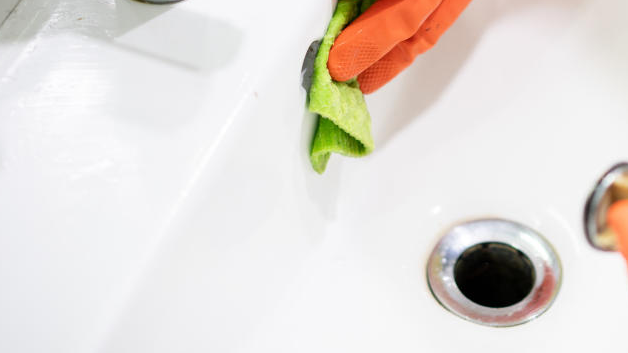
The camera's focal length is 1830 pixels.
1. camera to the spot at x=124, y=227 distance pls
Use inches.
30.6 in
2. closer one? the chrome drain cover / the spot at x=57, y=84
the spot at x=57, y=84
3. Quick one: depth of the spot at x=290, y=298? Use inches.
34.5 in
4. What's the camera's distance to the spot at x=382, y=222? Use inches.
36.9 in
5. Now find how far the spot at x=124, y=227 is from the chrome drain cover located at x=494, y=273. Use inches.
9.6 in
6. Estimate the distance that separates the spot at x=382, y=222 and the spot at x=57, y=84. Use inches.
7.8 in
